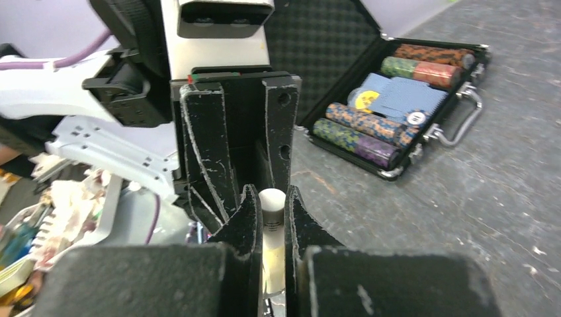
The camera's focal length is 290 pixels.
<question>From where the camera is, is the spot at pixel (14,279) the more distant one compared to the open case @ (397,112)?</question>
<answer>yes</answer>
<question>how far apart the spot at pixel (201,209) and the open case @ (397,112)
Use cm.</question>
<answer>42.5</answer>
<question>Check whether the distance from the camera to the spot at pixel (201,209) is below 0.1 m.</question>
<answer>no</answer>
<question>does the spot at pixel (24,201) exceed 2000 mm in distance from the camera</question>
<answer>yes</answer>
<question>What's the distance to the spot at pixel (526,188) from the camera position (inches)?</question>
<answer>14.7</answer>
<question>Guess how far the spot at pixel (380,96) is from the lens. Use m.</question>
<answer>0.547</answer>
